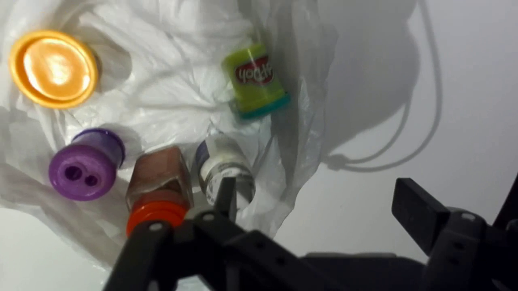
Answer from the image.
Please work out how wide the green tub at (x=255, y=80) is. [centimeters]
3.8 centimeters.

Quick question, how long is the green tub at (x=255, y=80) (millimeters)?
58 millimeters.

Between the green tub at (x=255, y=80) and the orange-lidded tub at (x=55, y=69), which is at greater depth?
The green tub.

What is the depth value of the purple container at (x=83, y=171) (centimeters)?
22.1 centimeters.

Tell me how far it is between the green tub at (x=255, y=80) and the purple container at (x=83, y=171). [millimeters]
151 millimeters.

